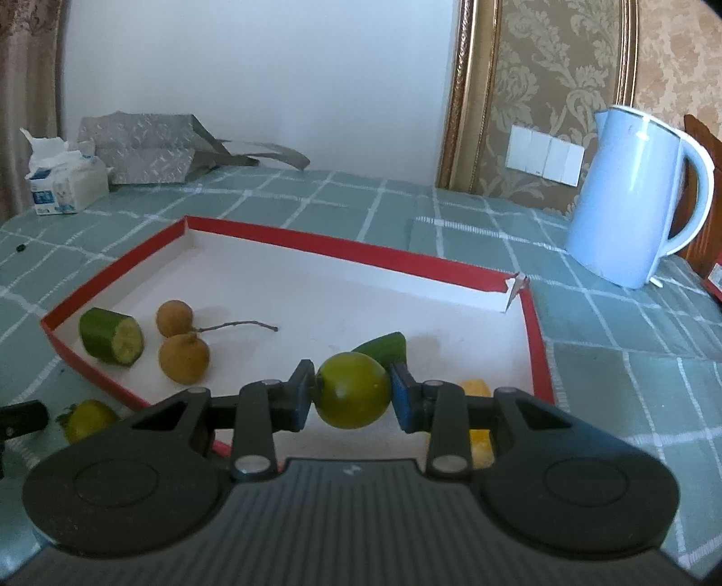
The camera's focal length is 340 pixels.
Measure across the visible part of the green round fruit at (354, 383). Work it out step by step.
Real span ≈ 3.1 cm
Edge pixels: (347, 429), (359, 352)
Apparent span = √((359 − 347)² + (429 − 352)²) = 78 px
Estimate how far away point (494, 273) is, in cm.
25.7
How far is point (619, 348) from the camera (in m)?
0.24
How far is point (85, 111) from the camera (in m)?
0.73
